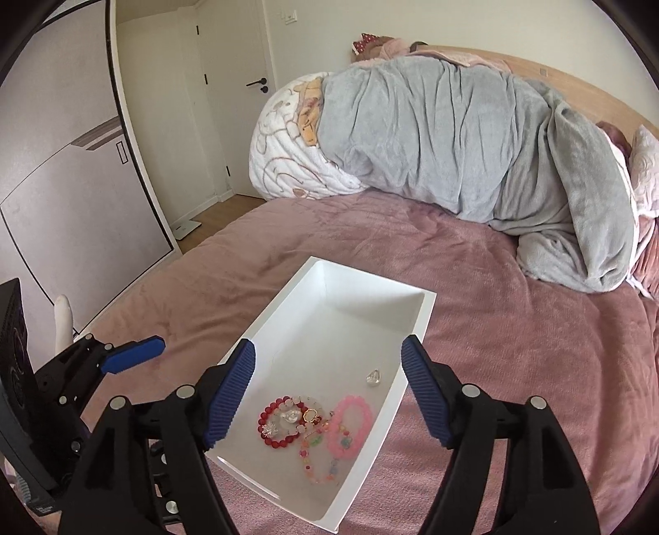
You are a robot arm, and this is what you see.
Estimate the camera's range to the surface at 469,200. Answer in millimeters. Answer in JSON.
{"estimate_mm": 524}
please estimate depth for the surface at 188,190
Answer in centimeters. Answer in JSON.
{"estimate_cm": 191.6}
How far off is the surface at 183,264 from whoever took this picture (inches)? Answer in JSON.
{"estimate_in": 19.3}
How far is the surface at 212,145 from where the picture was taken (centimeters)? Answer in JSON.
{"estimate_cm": 191.8}
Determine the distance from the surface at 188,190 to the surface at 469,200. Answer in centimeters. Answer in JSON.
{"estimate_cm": 219.1}
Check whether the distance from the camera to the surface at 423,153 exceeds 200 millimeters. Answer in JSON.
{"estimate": true}
